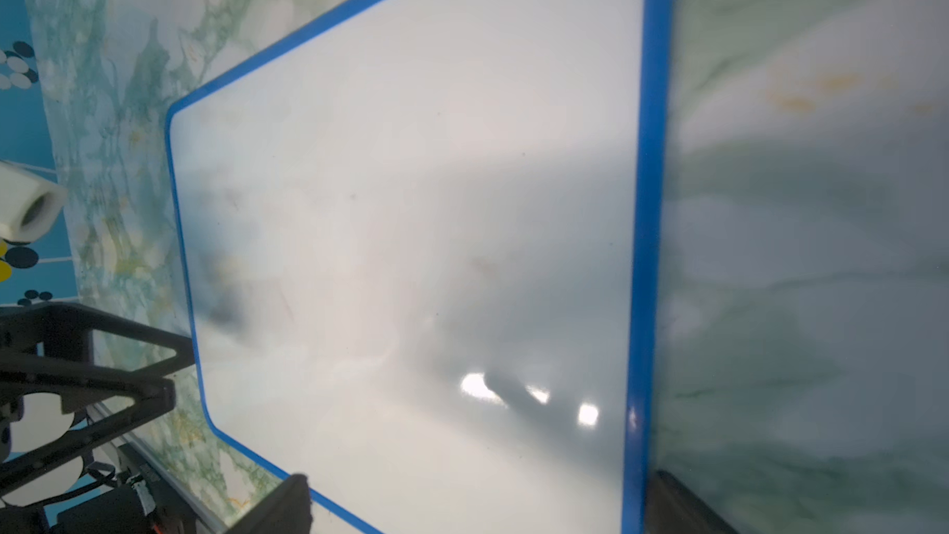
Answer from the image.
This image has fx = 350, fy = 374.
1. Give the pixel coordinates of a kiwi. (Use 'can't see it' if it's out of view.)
can't see it
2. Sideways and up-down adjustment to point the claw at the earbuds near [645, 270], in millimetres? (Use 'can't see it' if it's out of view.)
can't see it
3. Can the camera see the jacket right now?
no
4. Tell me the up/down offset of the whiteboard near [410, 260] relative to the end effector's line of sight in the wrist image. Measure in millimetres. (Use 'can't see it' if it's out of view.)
Approximately 41 mm up.
